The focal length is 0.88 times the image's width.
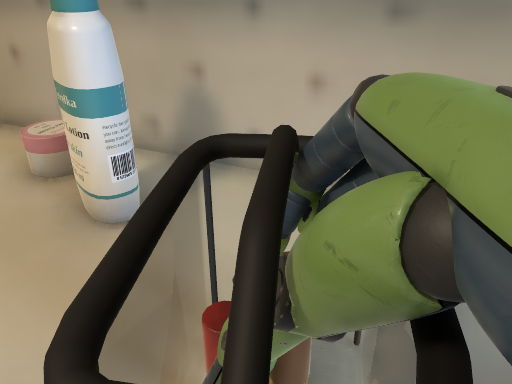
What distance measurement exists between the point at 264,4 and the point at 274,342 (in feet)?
1.164

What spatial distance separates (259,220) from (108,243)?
296 mm

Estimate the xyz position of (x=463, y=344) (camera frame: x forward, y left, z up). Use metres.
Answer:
(0.104, -0.048, -0.035)

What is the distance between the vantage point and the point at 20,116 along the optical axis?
0.622 metres

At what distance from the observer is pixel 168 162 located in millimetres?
517

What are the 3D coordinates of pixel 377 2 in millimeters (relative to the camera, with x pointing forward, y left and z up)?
(376, -101, 157)

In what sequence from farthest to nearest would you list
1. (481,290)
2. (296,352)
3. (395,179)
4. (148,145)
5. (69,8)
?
(148,145) → (69,8) → (296,352) → (395,179) → (481,290)

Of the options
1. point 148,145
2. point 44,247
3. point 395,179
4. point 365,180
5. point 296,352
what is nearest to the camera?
point 395,179

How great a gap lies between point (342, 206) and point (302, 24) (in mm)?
353

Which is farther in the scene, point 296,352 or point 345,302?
point 296,352

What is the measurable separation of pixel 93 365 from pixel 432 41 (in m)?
0.363

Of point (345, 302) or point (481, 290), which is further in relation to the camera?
point (345, 302)

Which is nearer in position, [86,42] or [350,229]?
[350,229]

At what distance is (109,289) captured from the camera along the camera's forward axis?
12.2 centimetres

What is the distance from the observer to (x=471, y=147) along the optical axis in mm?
75

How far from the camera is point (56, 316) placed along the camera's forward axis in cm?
29.9

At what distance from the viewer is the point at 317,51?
41.4cm

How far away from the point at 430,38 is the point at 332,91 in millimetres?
95

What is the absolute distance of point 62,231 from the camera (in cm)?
39.0

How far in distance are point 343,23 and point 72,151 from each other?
0.258 meters

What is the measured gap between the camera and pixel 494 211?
65mm

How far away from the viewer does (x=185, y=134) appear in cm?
51.8

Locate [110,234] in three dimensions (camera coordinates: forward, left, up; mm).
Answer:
(385, 124, -36)
